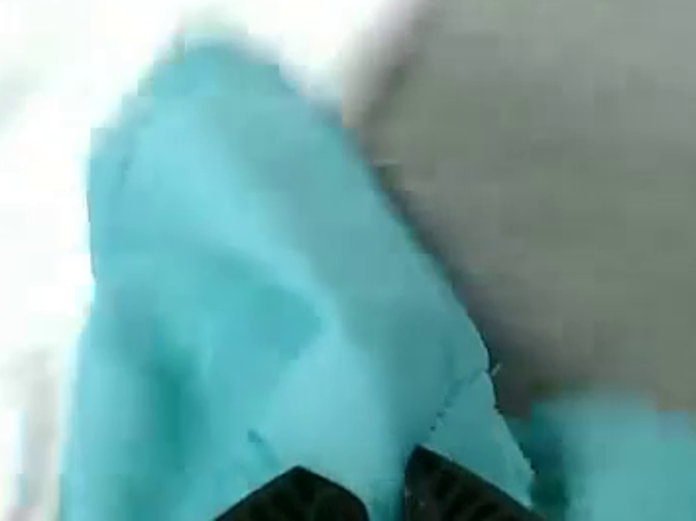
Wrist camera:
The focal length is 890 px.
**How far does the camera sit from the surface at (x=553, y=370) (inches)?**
10.8

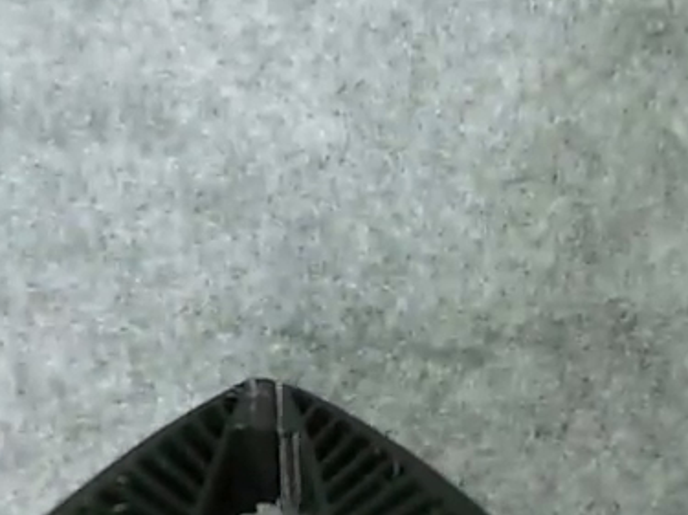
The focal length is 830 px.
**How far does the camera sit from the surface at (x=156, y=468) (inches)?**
4.1

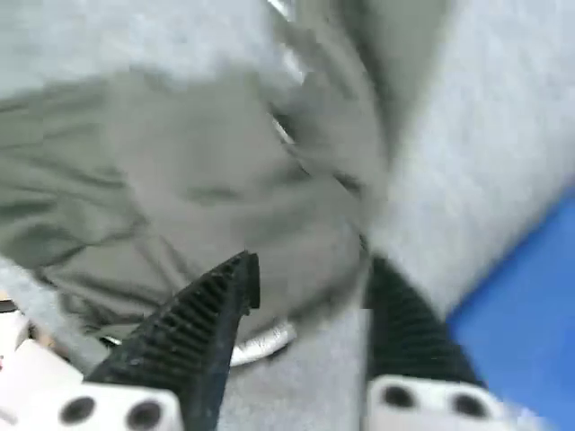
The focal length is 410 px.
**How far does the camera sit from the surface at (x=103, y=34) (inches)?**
7.3

